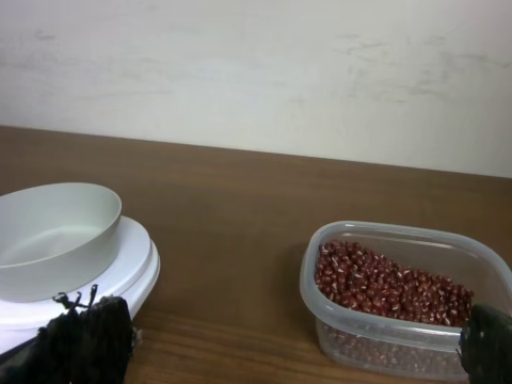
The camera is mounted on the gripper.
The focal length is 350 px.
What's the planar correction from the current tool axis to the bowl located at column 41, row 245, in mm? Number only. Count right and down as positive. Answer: -241, 105
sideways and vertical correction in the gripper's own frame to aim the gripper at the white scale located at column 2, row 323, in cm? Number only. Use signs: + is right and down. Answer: -21.8, 11.9
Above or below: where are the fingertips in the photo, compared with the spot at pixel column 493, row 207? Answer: below
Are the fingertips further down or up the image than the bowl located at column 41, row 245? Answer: down
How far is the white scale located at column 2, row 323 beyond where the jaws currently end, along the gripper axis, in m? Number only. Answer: 0.113
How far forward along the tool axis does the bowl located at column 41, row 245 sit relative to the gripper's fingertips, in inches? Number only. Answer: 7.5
